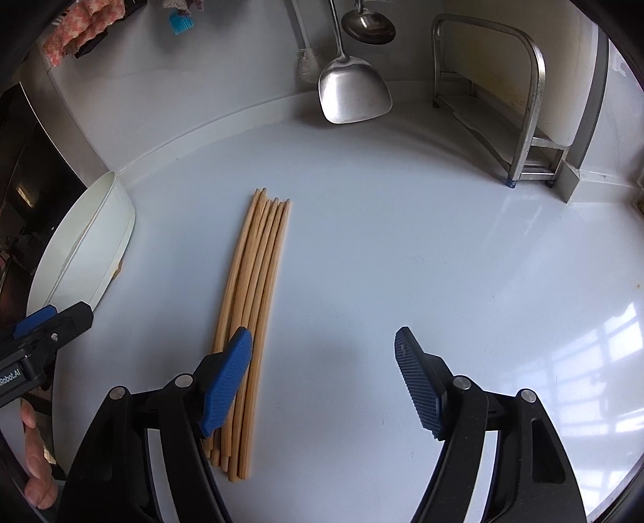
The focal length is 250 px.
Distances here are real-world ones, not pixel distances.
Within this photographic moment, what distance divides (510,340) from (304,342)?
0.471ft

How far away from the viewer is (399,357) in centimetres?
10.9

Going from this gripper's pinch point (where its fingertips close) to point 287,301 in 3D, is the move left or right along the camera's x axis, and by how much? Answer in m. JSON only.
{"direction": "left", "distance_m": 0.027}

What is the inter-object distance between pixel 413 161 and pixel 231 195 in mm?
207

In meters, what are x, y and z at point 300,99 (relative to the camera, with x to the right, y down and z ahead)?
(-0.034, -0.278, 0.322)

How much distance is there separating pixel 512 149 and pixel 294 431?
339 millimetres

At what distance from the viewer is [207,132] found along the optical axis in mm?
351

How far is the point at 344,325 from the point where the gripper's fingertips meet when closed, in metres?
0.04

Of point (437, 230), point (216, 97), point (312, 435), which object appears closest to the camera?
point (312, 435)

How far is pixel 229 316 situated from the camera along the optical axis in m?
0.17

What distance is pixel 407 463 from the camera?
0.11 m

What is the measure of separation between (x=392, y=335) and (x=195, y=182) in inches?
12.69

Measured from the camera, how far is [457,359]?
13.4cm

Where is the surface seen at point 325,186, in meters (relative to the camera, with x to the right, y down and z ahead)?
(0.003, -0.087, 0.236)

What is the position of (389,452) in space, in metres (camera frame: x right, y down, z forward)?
(0.040, 0.105, 0.114)

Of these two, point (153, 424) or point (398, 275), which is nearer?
point (153, 424)

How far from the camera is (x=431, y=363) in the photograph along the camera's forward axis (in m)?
0.08

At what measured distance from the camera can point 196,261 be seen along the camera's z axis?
8.69 inches

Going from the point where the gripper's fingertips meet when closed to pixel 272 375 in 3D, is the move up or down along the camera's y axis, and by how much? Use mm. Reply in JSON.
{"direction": "down", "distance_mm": 31}

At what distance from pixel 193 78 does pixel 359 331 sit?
1.437 feet

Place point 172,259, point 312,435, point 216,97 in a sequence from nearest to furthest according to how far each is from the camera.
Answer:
1. point 312,435
2. point 172,259
3. point 216,97

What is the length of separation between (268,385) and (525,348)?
0.18m

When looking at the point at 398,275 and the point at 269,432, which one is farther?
the point at 398,275

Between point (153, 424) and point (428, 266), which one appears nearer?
point (153, 424)

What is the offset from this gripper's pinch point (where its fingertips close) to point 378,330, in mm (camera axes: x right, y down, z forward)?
(35, 0, 26)

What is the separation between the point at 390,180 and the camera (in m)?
0.22

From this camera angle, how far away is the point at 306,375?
0.491 ft
